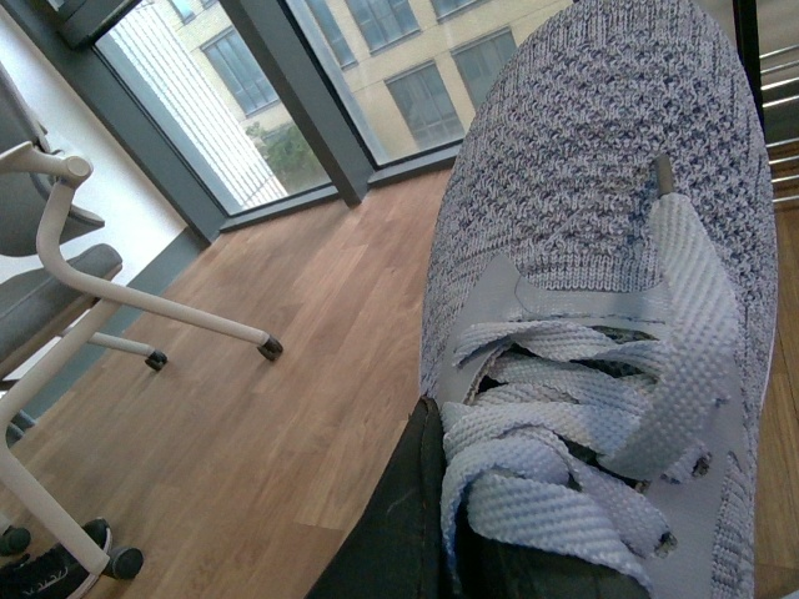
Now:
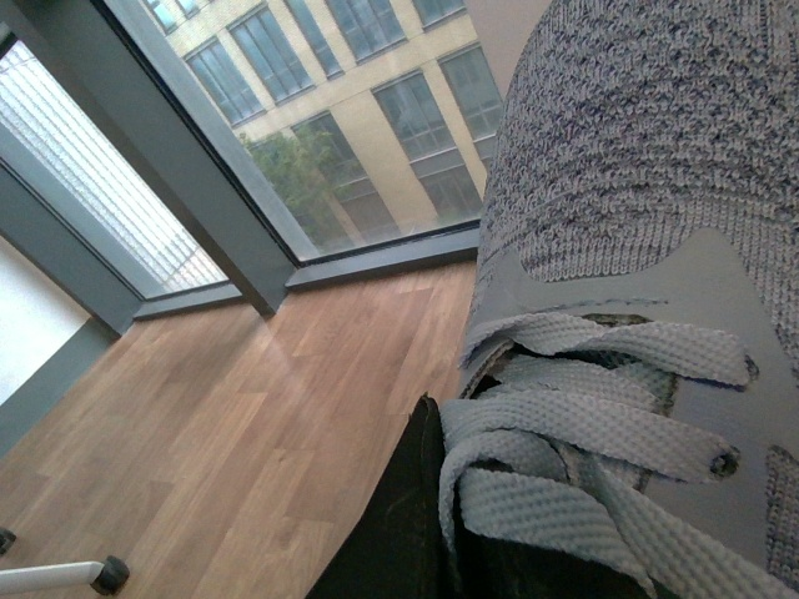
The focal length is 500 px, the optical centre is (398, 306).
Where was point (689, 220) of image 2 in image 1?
moved
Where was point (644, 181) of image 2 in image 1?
moved
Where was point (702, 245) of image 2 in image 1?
moved
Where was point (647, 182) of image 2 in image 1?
moved
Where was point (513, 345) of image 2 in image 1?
on the gripper
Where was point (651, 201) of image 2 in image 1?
moved
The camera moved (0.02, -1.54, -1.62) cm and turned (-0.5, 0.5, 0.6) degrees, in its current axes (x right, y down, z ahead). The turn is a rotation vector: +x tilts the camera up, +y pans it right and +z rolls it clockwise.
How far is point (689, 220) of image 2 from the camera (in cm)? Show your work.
In image 1: it moved, so can't triangulate
Estimated depth ≈ 8.7 cm
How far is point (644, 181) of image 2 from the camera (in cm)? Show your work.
In image 1: it moved, so can't triangulate
Estimated depth ≈ 9.3 cm
